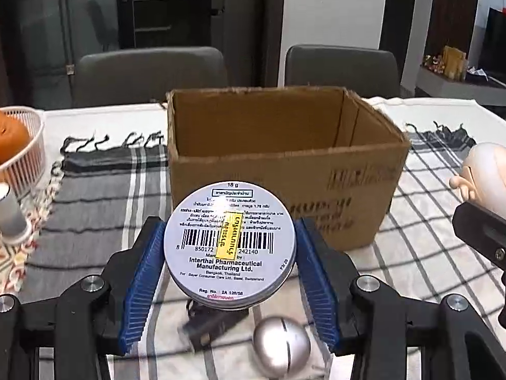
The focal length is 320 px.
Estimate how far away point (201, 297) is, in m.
0.097
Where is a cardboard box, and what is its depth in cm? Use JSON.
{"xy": [330, 155], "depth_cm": 25.1}
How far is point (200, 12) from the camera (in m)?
3.188
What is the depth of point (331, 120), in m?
0.405
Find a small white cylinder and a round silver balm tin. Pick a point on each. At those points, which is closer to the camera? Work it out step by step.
Small white cylinder: at (0, 199), depth: about 30.3 cm
Round silver balm tin: at (231, 236), depth: about 11.0 cm
Depths: 11.0 < 30.3
Answer: round silver balm tin
